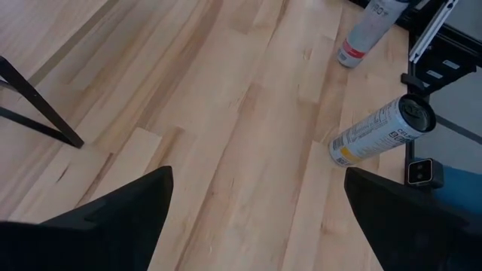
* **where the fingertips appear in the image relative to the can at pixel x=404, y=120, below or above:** below
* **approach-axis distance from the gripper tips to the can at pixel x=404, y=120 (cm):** 18.8
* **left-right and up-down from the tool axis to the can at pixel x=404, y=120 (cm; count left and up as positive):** (-18.5, -2.4)
